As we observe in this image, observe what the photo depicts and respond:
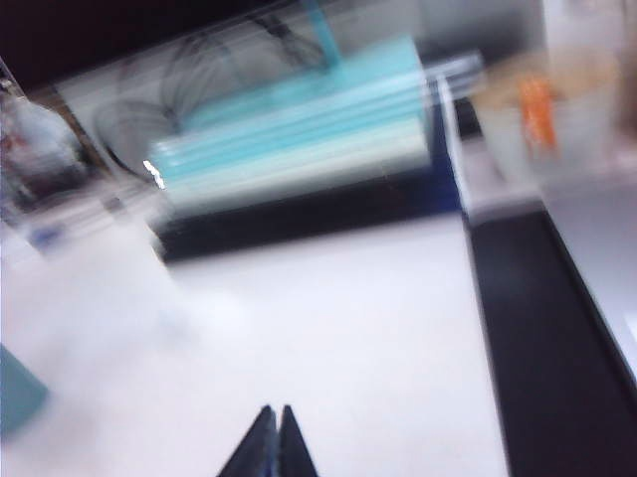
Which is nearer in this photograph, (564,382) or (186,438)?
(564,382)

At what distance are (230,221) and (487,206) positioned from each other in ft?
0.729

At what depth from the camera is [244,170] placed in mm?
412

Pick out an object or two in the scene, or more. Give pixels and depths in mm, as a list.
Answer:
- sprayer (18, 393): 311 mm

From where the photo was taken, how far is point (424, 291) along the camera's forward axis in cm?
30.4

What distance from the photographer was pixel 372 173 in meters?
0.379

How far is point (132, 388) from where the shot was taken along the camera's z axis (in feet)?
1.043

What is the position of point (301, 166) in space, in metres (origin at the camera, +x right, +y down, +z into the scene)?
(-0.020, -0.062, 0.398)

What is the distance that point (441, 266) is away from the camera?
320mm

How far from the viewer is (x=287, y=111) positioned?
400 mm

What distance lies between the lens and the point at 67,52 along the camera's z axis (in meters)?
0.437

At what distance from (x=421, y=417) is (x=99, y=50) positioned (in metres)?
0.429

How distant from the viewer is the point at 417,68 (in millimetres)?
401

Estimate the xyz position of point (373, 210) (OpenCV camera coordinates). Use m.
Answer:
(0.041, -0.023, 0.378)

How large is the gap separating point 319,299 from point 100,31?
0.328 m

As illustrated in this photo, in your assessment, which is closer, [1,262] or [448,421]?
[448,421]

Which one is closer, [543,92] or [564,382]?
[564,382]

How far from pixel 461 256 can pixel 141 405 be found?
0.240 meters
